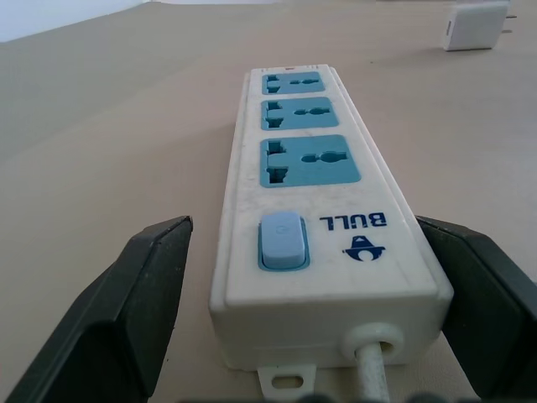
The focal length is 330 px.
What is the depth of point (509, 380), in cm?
6.2
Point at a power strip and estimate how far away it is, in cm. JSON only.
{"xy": [329, 270], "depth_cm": 7.7}
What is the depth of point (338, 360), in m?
0.088
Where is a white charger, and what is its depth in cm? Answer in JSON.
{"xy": [474, 27], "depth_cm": 30.1}
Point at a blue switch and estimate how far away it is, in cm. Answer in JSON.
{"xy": [282, 230], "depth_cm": 8.4}
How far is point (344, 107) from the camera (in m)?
0.149
